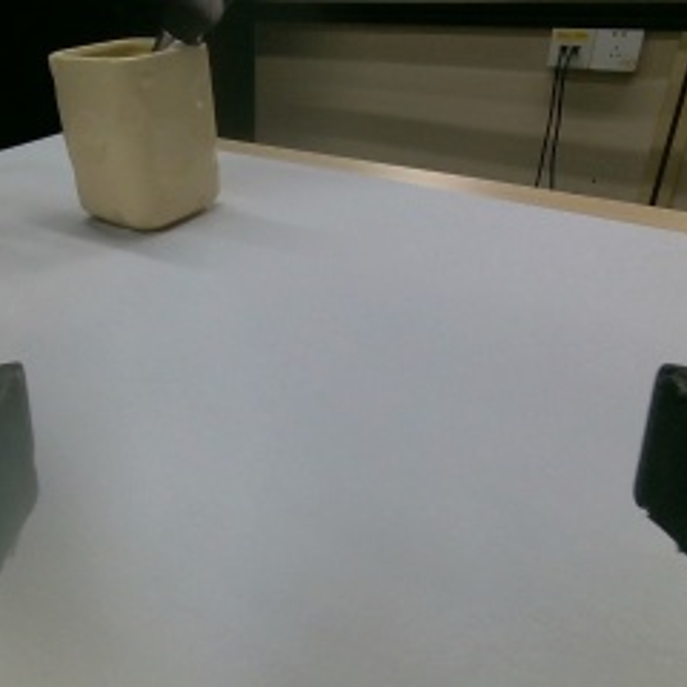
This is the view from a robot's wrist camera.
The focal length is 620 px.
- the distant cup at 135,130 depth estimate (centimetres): 37.4
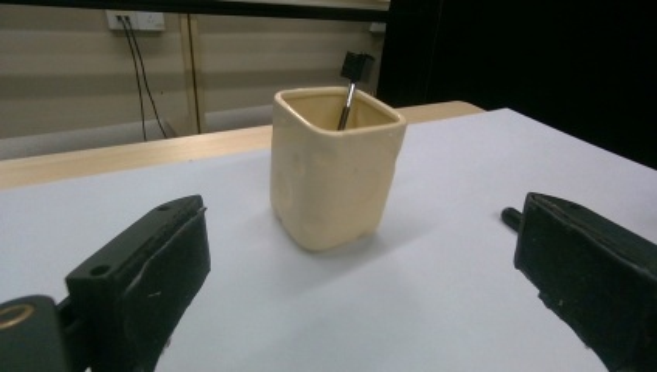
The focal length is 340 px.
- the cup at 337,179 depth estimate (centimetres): 22.8
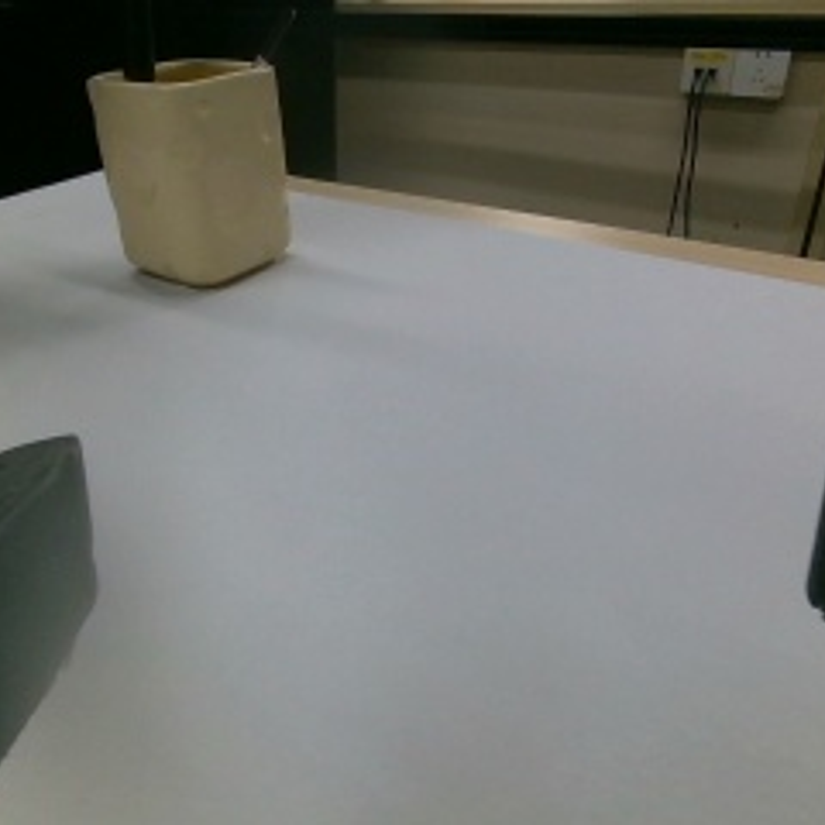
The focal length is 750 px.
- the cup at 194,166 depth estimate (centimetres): 38.1
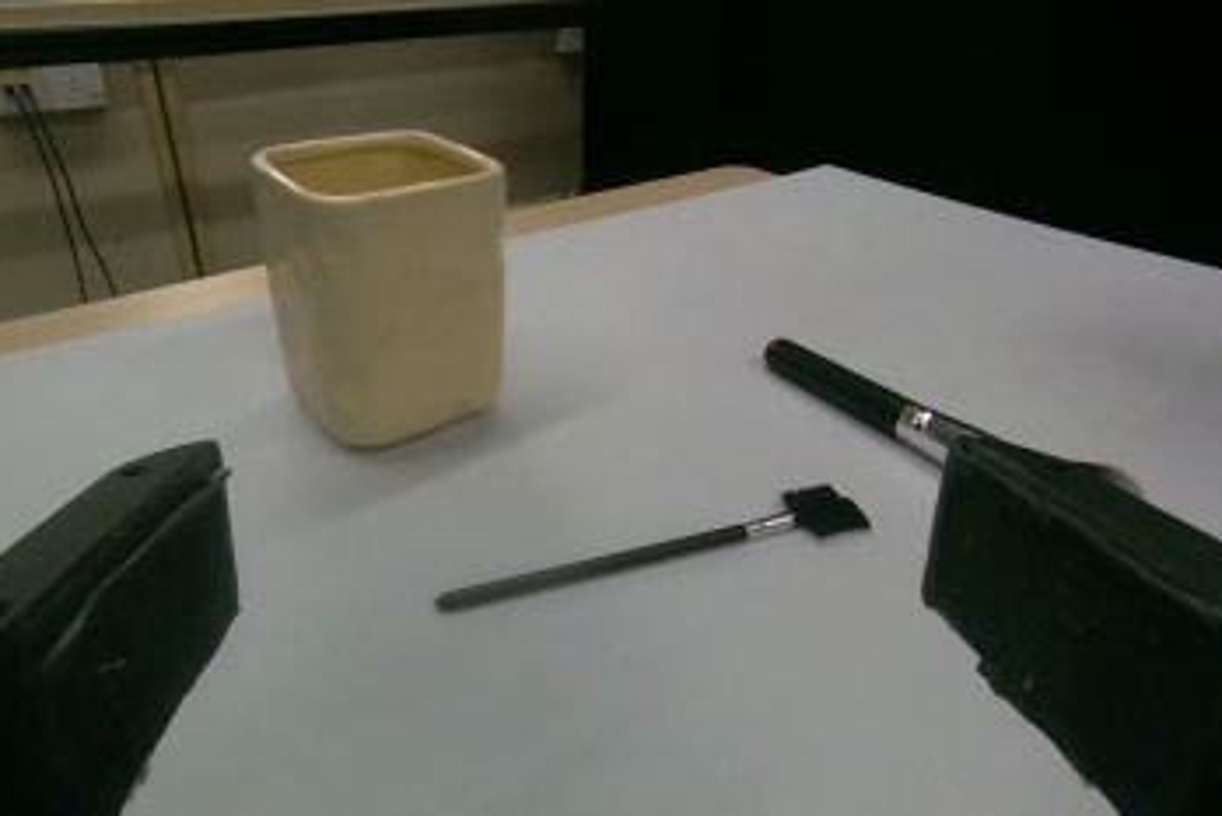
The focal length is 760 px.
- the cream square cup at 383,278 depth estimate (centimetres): 27.3
